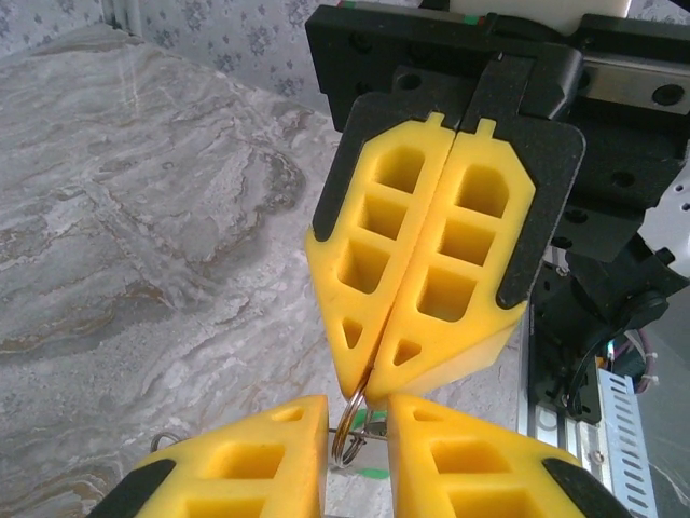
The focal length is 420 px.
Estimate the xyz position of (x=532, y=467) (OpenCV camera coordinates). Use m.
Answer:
(0.026, 0.030, 0.061)

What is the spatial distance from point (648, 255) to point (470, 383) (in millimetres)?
185

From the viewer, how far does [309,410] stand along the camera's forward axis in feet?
0.27

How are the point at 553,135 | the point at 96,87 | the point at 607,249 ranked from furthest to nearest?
1. the point at 96,87
2. the point at 607,249
3. the point at 553,135

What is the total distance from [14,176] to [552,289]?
58.7cm

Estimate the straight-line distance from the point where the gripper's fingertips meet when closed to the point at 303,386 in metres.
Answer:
0.27

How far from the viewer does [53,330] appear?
332 millimetres

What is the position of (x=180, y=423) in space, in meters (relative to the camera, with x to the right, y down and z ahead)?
(-0.126, 0.121, 0.311)

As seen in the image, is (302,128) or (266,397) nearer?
(266,397)

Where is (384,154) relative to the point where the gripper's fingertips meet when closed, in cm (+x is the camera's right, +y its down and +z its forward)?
(0.7, -5.9, 0.4)

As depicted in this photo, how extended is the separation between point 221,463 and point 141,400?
11.47 inches

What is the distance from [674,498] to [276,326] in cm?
38.5

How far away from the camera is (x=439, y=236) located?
91mm

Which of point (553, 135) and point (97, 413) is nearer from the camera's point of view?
point (553, 135)

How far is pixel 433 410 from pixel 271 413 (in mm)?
31

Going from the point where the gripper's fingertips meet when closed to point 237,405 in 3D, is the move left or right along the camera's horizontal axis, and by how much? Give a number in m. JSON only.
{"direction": "left", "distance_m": 0.089}

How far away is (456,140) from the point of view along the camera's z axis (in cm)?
9.3

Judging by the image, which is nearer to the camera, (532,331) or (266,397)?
(266,397)

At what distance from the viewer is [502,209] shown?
91mm

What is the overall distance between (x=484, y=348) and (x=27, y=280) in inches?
15.80

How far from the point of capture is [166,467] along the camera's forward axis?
62mm

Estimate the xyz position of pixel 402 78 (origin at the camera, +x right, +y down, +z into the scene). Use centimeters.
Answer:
(1.3, -4.5, 10.5)

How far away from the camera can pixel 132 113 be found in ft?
1.74

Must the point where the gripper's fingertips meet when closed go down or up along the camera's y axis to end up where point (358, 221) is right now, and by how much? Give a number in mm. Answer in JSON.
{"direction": "up", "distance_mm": 44}

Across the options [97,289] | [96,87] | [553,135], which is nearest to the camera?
[553,135]

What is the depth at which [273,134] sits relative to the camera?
576 millimetres

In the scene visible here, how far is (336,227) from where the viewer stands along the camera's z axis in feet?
0.32
